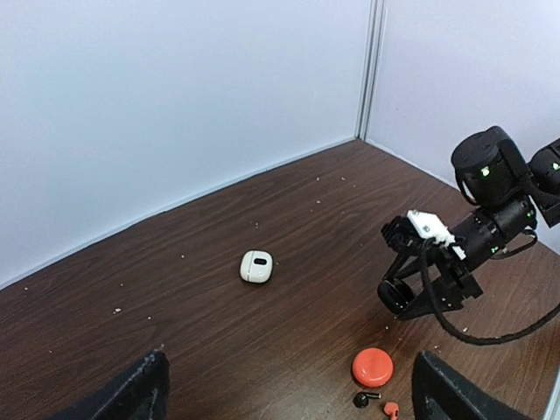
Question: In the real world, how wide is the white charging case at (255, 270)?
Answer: roughly 4.6 centimeters

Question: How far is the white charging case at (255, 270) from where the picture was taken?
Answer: roughly 41.6 centimeters

